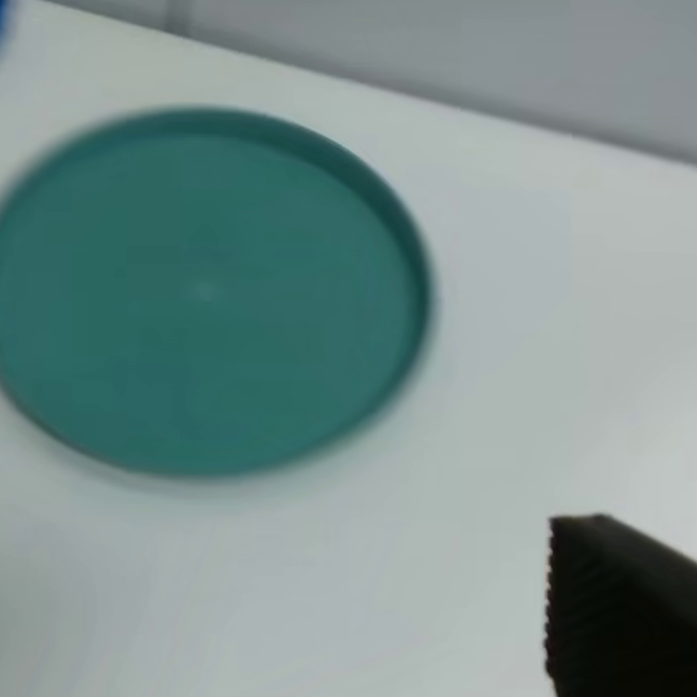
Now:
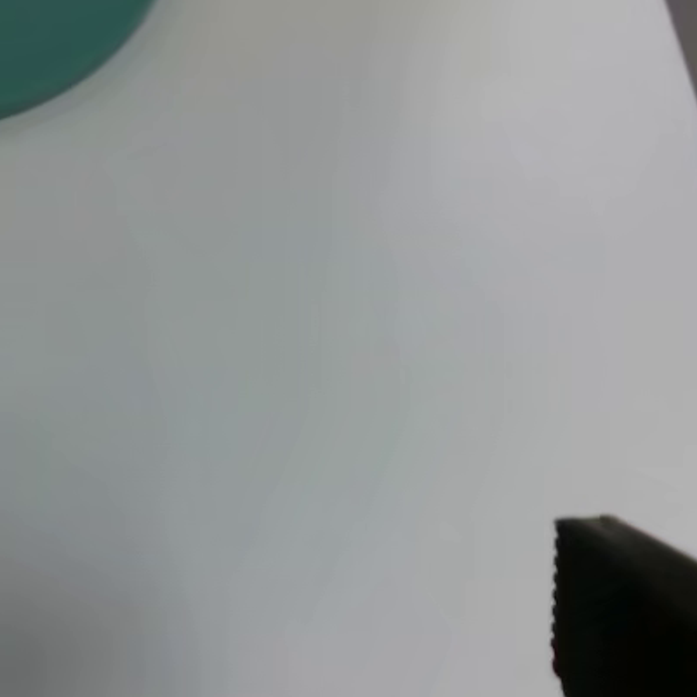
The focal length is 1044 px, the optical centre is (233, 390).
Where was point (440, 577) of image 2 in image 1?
out of view
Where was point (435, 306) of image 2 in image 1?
out of view
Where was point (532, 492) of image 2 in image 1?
out of view
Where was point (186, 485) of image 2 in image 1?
out of view
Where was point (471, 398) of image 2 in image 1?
out of view
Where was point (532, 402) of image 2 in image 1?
out of view
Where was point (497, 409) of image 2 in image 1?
out of view
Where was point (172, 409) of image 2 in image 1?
out of view
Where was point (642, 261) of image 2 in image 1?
out of view
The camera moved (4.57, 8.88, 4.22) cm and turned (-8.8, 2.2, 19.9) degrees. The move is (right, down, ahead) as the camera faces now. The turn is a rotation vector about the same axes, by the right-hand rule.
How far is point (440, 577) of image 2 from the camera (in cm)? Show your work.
In image 1: out of view, so can't triangulate
Depth ≈ 27.9 cm
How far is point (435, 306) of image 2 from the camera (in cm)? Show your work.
In image 1: out of view, so can't triangulate
Depth ≈ 31.4 cm
